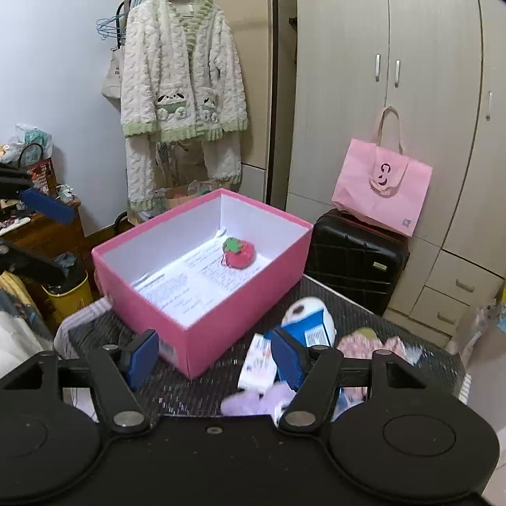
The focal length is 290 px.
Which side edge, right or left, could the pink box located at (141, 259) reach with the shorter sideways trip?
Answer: left
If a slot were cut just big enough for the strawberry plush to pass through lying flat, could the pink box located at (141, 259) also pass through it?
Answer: no
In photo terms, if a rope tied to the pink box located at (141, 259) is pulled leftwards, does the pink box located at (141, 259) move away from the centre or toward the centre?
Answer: away from the centre
